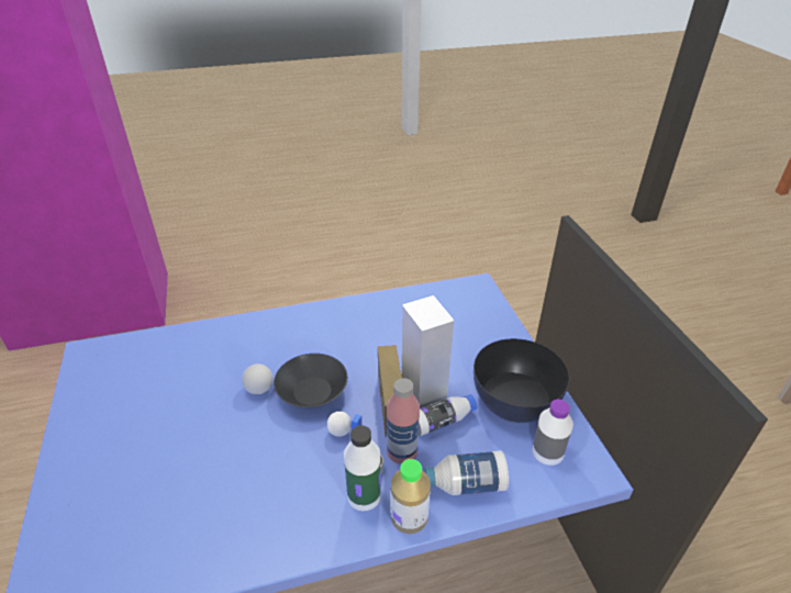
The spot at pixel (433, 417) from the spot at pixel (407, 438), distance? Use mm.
86 mm.

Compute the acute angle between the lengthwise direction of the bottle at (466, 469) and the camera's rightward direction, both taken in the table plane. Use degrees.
6 degrees.

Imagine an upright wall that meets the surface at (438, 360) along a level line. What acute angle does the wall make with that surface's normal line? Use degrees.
90 degrees.

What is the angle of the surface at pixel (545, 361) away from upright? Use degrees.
14 degrees.

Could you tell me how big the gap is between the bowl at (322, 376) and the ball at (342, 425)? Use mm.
24 mm.

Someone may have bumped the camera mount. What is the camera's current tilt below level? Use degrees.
39 degrees.

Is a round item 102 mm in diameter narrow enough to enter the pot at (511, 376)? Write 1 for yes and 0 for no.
1

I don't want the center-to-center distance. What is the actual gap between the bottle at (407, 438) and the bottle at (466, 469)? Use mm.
41 mm.

